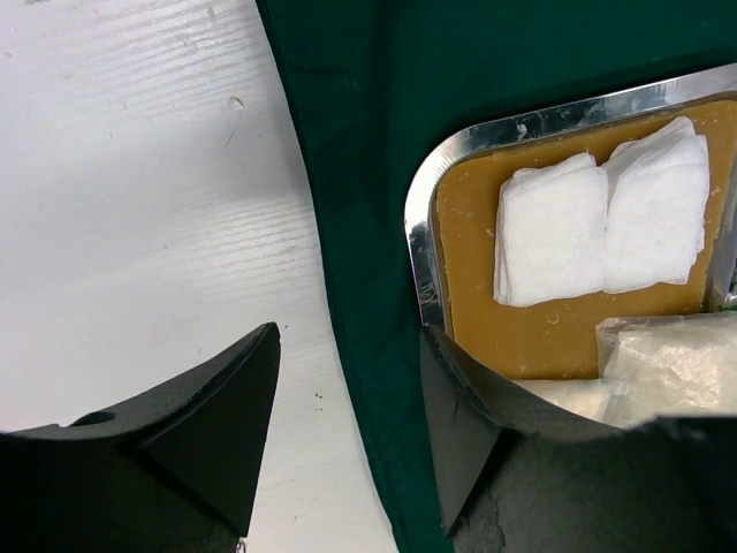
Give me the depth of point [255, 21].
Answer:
Approx. 17.0 centimetres.
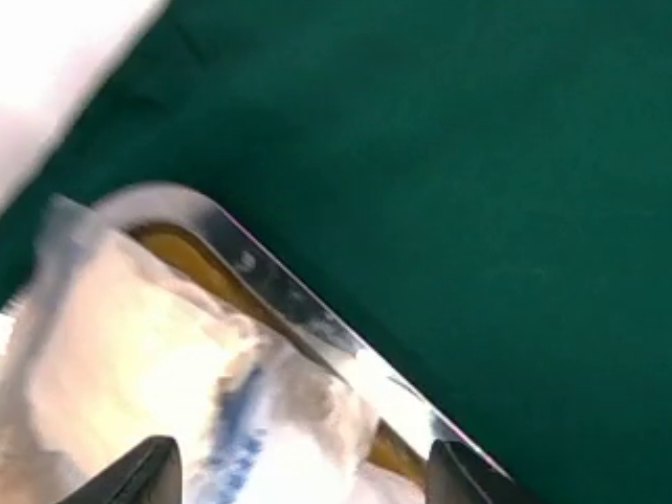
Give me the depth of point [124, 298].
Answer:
Approx. 24.5 centimetres.
